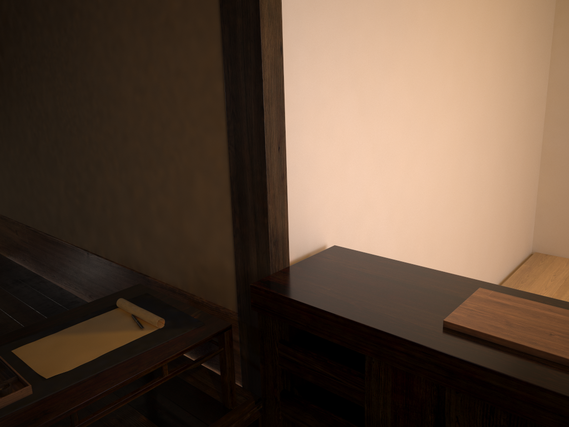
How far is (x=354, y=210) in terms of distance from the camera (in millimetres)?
2156

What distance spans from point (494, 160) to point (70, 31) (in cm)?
277

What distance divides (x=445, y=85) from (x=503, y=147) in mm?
1136

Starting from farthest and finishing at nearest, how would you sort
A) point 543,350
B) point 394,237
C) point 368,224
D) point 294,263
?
point 394,237 → point 368,224 → point 294,263 → point 543,350

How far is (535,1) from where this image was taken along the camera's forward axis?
3.64 meters

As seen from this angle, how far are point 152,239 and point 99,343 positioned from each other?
63cm

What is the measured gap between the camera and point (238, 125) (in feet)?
5.54

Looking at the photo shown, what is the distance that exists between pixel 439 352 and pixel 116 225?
5.64ft

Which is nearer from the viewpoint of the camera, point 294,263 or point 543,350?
point 543,350

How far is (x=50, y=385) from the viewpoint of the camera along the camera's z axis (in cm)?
146

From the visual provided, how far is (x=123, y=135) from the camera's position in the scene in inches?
87.3

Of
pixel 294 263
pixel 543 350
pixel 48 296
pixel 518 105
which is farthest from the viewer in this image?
pixel 518 105

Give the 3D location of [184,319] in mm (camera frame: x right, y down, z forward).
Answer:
(-371, 449, 1832)

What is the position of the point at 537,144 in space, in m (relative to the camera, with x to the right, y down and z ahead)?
(2.15, -0.46, 4.20)

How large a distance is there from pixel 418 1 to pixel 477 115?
1.04 m

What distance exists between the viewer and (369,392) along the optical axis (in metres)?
1.43

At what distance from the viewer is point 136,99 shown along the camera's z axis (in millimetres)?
2090

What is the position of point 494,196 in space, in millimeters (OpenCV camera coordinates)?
(1510, -19, 3546)

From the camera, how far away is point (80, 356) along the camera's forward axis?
161 centimetres

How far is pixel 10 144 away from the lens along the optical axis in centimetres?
311

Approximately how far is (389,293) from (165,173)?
1052 millimetres

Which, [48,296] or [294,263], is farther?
[48,296]
